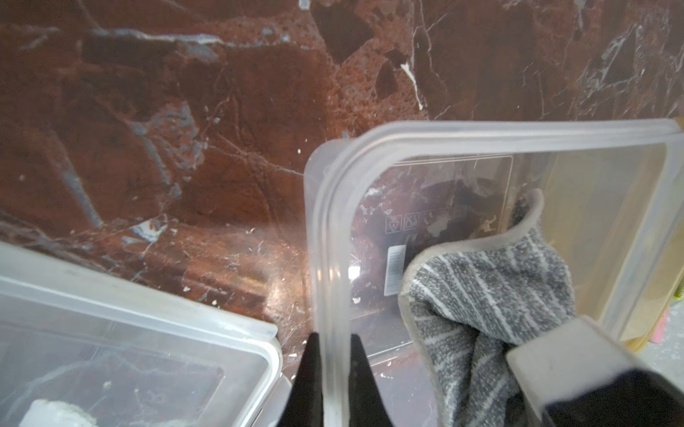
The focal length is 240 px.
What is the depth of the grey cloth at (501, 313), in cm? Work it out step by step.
Actual span: about 9.1 cm
Edge pixels: (416, 344), (572, 288)
Apparent span = sqrt((572 - 416)^2 + (344 - 288)^2) = 166 px
Depth = focal length * actual span / apparent span = 240 * 9.1 / 166 = 13.2 cm
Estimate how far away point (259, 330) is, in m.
0.143
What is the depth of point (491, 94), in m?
0.163
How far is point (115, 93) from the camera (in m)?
0.093
